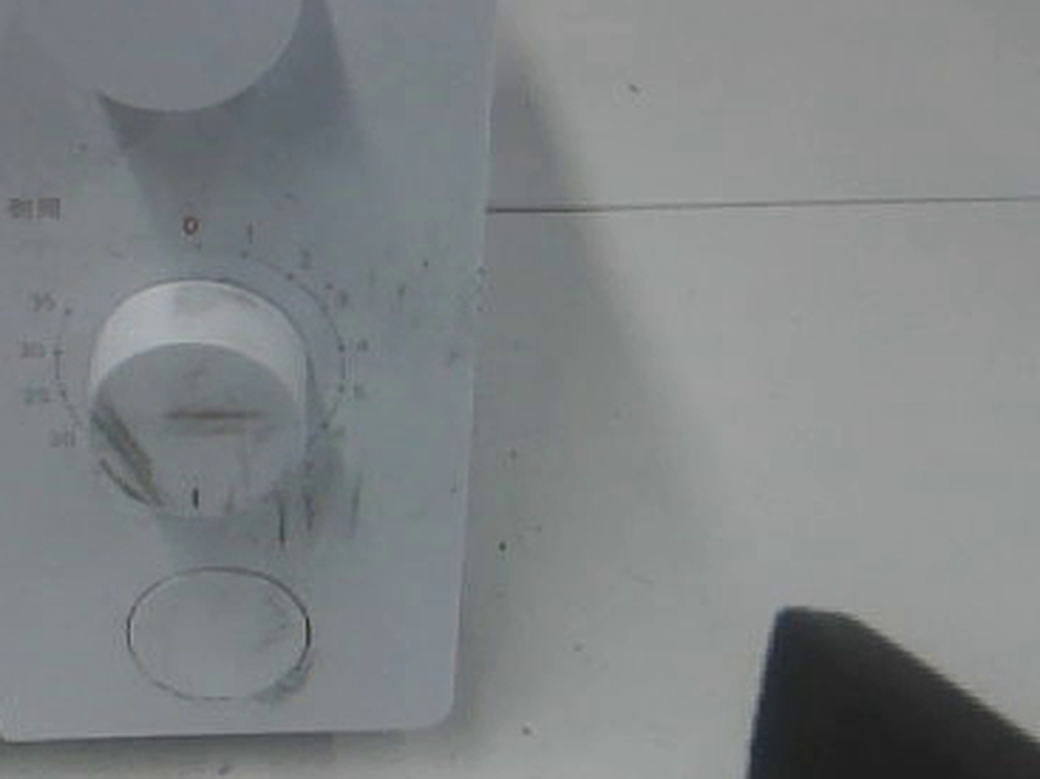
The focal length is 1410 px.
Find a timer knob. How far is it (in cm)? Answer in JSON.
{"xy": [205, 386], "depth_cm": 22.7}
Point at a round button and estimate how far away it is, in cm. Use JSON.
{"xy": [222, 635], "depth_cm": 27.8}
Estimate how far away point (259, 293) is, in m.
0.23
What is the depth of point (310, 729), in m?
0.29
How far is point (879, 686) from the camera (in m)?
0.10
